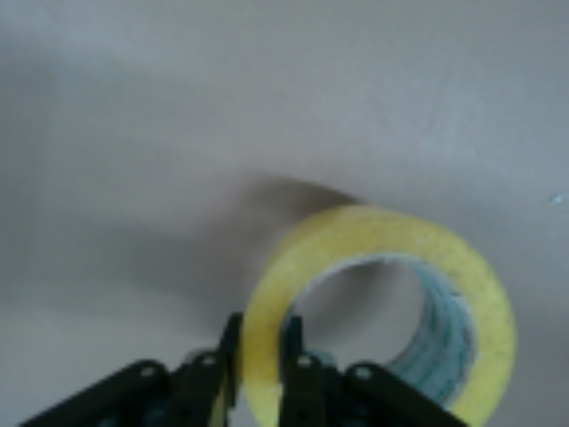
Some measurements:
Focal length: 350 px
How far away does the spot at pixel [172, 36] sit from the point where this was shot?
Somewhere near 6.6in.
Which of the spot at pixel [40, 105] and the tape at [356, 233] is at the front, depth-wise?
Going with the tape at [356, 233].
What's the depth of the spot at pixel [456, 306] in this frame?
Close to 5.7in.
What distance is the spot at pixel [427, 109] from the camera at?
That's 7.5in.
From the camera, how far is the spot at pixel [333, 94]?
About 7.2in from the camera.
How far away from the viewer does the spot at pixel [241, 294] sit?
Around 8.3in.
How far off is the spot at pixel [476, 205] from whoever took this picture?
It's 8.2in away.
